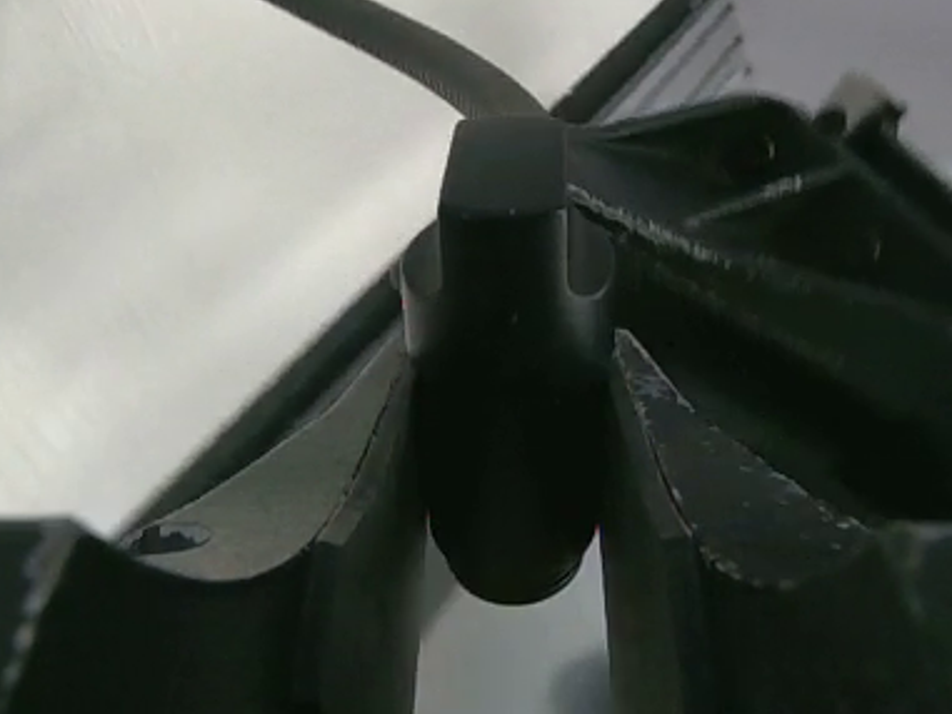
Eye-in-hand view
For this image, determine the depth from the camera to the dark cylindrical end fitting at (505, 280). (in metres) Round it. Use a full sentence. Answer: The camera sees the dark cylindrical end fitting at (505, 280) at a depth of 0.11 metres.
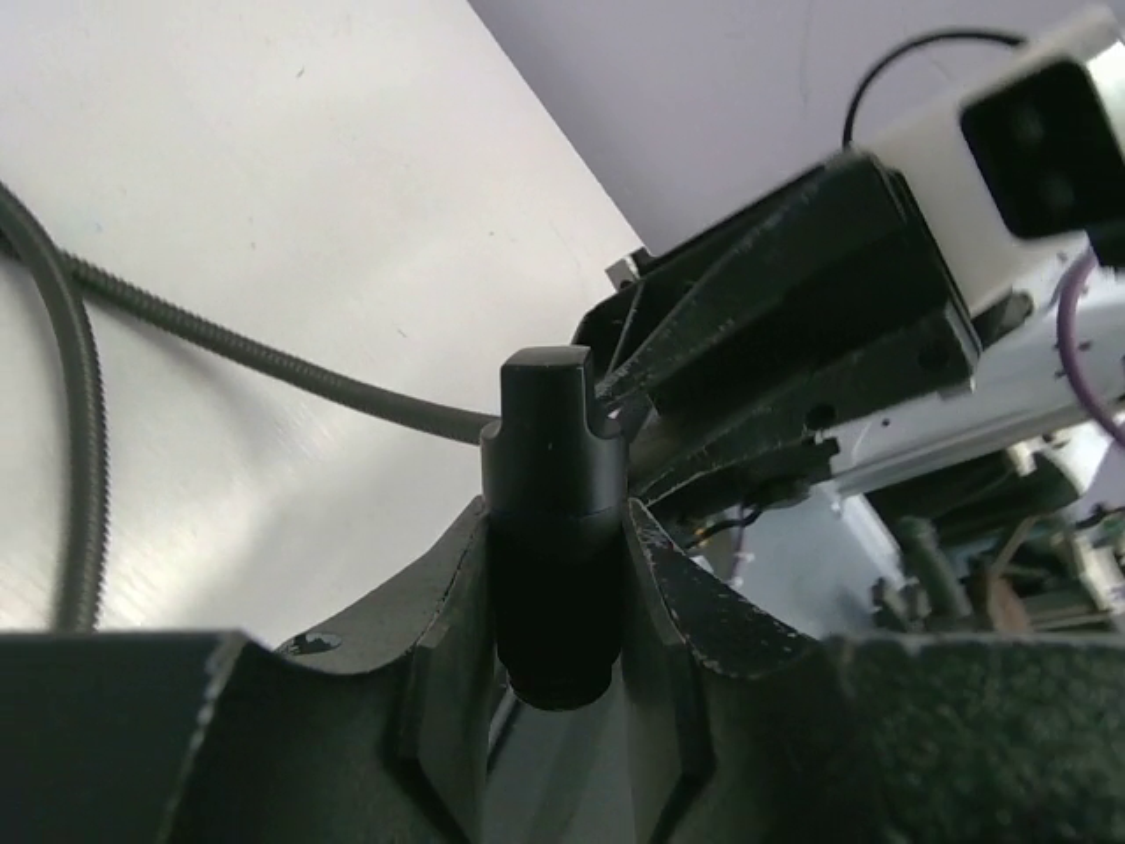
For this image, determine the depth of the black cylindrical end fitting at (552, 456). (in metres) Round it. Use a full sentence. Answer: The camera sees the black cylindrical end fitting at (552, 456) at a depth of 0.11 metres.
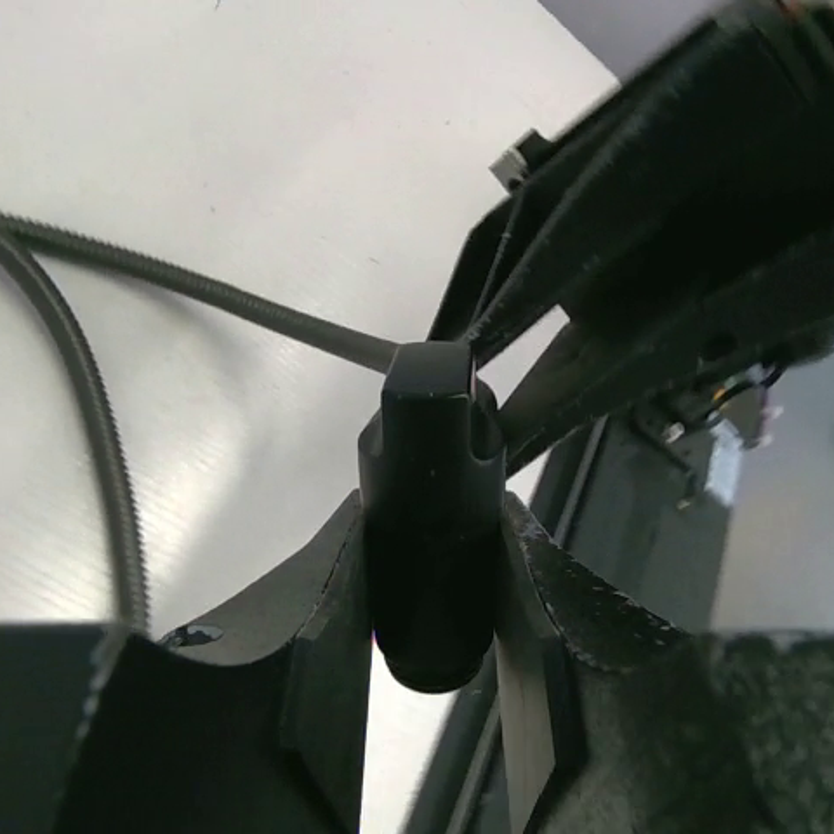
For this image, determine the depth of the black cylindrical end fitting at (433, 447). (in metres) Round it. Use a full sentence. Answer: The camera sees the black cylindrical end fitting at (433, 447) at a depth of 0.11 metres.
